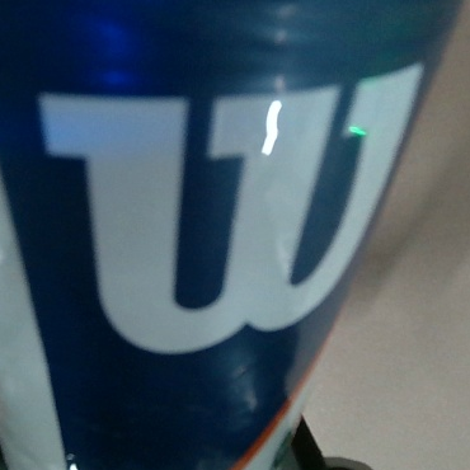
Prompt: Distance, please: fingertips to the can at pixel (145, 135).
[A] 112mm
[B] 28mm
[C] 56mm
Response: [A] 112mm

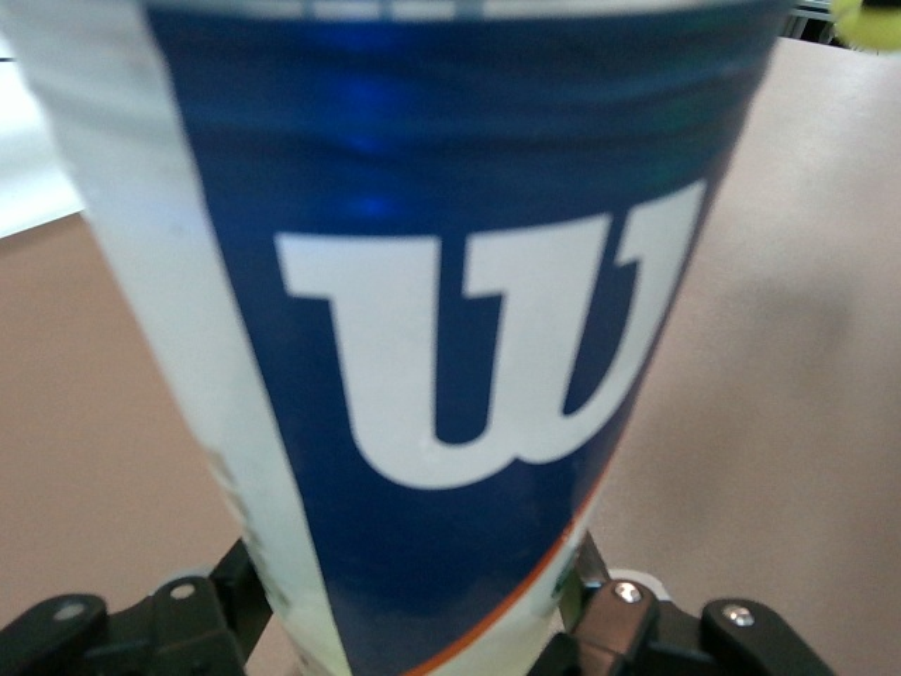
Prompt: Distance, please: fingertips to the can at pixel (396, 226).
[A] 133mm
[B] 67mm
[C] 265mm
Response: [A] 133mm

